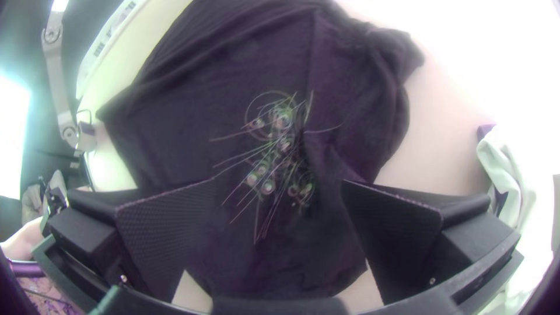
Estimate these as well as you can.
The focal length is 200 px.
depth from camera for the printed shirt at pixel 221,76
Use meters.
around 0.307 m
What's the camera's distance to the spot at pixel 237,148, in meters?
around 0.279 m
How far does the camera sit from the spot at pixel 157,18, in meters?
around 0.417 m
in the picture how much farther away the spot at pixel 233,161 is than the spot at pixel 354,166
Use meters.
around 0.063 m
